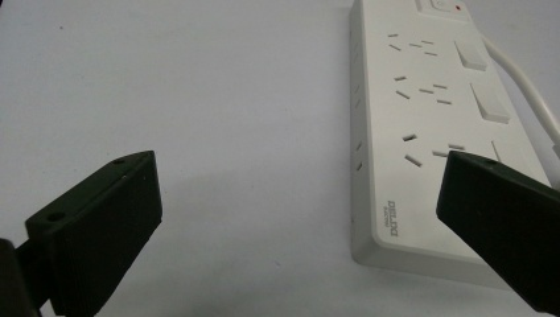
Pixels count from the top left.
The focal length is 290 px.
the power strip at pixel 421,132 camera depth ... 14.4cm
pixel 68,152 camera depth ... 14.4cm
pixel 548,171 camera depth ... 17.0cm
pixel 251,17 camera depth ... 22.3cm
pixel 267,283 camera depth ... 12.1cm
pixel 432,202 camera depth ... 12.2cm
pixel 548,171 distance from the power strip at pixel 421,132 ... 9.5cm
pixel 420,270 distance from lens ... 12.6cm
